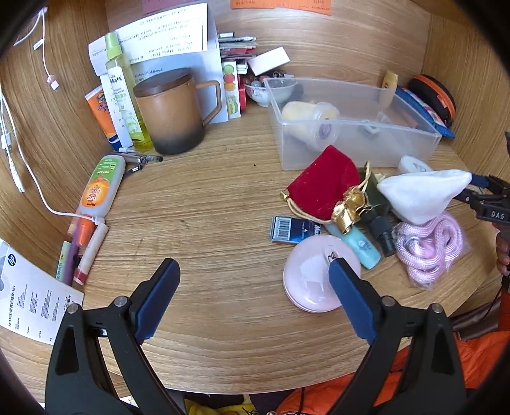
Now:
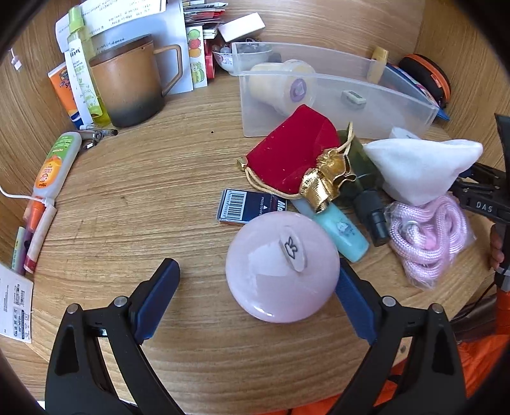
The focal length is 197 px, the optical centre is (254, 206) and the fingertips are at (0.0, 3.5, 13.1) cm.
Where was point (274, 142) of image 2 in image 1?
[309, 178]
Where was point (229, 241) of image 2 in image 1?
[282, 256]
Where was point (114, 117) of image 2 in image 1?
[161, 146]
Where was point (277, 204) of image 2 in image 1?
[314, 227]
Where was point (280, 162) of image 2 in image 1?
[314, 194]
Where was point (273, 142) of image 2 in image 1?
[308, 178]
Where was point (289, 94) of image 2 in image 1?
[318, 133]
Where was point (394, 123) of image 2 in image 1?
[404, 151]
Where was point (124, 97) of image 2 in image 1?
[171, 129]
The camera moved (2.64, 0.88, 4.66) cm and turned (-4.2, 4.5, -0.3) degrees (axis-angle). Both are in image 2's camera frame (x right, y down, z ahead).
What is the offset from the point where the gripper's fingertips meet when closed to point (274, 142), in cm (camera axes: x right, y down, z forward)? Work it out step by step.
In image 1: (309, 178)
Lens distortion: small
Corrected for the turn = (309, 178) rotated by (4.2, -4.5, 0.3) degrees = (293, 164)
Parallax in y = 164 − 142 = 22 px
Pixels from centre = 164 − 206 = -42 px
Depth = (focal length × move down − pixels from centre × move ahead) ÷ parallax = (197 × 0.88 − (-42) × 4.66) ÷ 22 = (173.36 − (-195.72)) ÷ 22 = 369.08 ÷ 22 = 16.8 cm
Right of the camera ≈ 1.7 cm
Down from the camera ≈ -5.7 cm
From the fingertips = (right, down, depth) − fingertips = (1.7, -5.7, 16.8) − (0.0, 3.5, 13.1) = (1.7, -9.2, 3.7) cm
Between the fingers? no
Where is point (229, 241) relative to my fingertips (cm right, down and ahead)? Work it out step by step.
In image 1: (282, 256)
Lens distortion: small
Corrected for the turn = (282, 256) rotated by (4.2, -4.5, 0.3) degrees = (266, 241)
Parallax in x = 266 − 229 = 37 px
Pixels from centre = 266 − 254 = 12 px
Depth = (focal length × move right − pixels from centre × move ahead) ÷ parallax = (197 × 2.64 − 12 × 4.66) ÷ 37 = (520.08 − 55.92) ÷ 37 = 464.16 ÷ 37 = 12.5 cm
Right of the camera = (x − centre x) × depth ÷ focal length = (229 − 254) × 12.5 ÷ 197 = -1.6 cm
Down from the camera = (y − centre y) × depth ÷ focal length = (241 − 206) × 12.5 ÷ 197 = 2.2 cm
From the fingertips = (right, down, depth) − fingertips = (-1.6, 2.2, 12.5) − (0.0, 3.5, 13.1) = (-1.6, -1.3, -0.6) cm
Between the fingers? maybe
